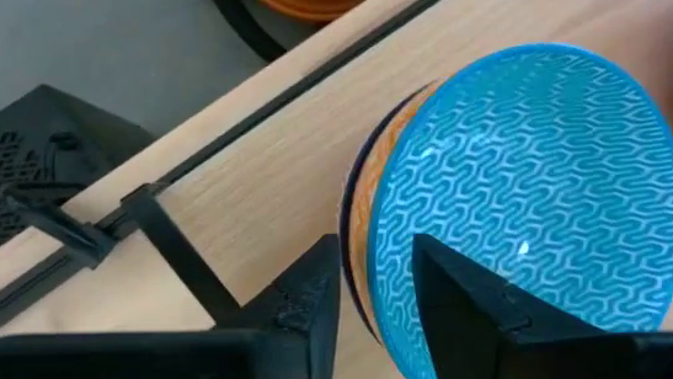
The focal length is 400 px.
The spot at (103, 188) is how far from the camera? about 12.6 inches
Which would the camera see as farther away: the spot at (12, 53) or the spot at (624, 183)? the spot at (12, 53)
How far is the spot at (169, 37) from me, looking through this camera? about 43.8 inches
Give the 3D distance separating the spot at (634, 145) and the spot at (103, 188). about 13.7 inches
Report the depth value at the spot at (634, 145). about 6.2 inches
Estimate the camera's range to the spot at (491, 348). about 2.5 inches
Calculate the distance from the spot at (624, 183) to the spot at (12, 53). about 53.4 inches
